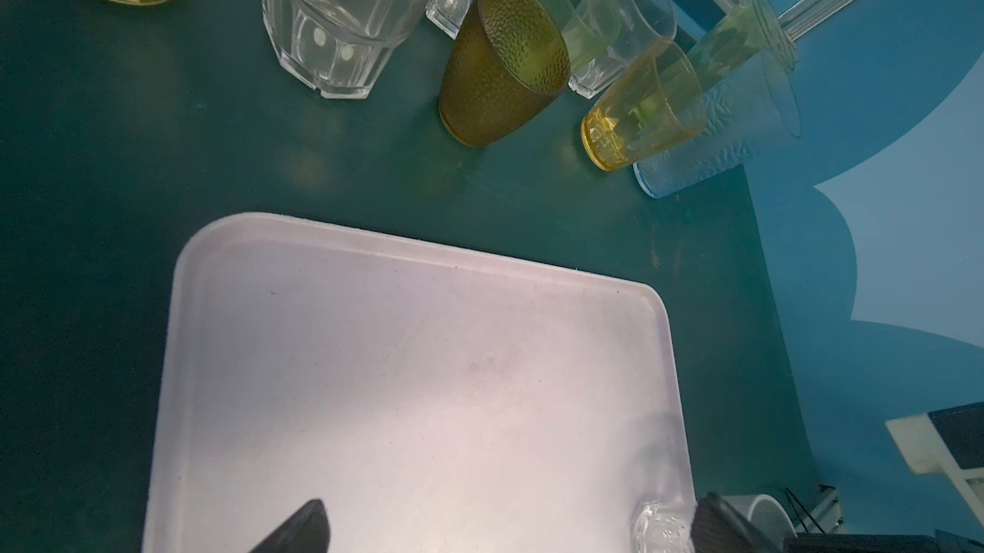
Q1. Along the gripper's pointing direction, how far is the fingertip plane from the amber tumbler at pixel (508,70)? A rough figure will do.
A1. 181 mm

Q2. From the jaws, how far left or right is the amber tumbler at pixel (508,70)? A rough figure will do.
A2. Right: 2 mm

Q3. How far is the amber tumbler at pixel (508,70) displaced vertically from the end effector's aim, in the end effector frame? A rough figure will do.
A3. Up: 106 mm

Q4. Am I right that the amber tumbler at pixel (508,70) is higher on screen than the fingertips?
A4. Yes

